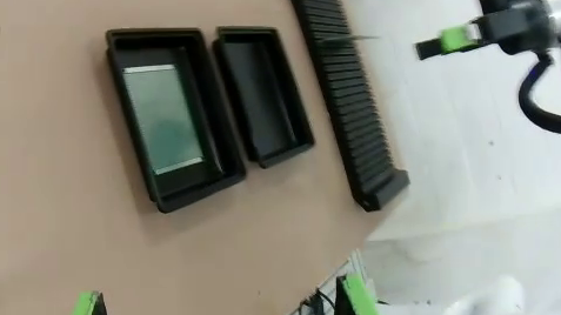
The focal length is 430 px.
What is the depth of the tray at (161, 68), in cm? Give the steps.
Physical span ≈ 18.9 cm
Edge pixels: (149, 29), (201, 197)
Span in the image = √((201 - 149)² + (197 - 29)²) = 176 px
Distance from the camera = focal length × physical span / span in the image = 430 × 18.9 / 176 = 46.2 cm
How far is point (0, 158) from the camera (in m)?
0.324
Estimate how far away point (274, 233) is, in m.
0.559
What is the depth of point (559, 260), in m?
1.410
